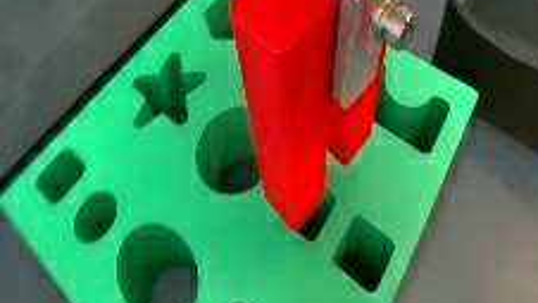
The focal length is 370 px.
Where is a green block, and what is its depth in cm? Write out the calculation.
Position in the image: (144, 182)
Endpoints: (71, 122), (392, 299)
Apparent size = √((392 - 71)² + (299 - 122)²) = 367 px
Actual size ≈ 23.4 cm
Distance = focal length × actual size / apparent size = 370 × 23.4 / 367 = 23.6 cm
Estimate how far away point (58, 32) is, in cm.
32.4
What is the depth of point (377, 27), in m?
0.114
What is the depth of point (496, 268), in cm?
24.9
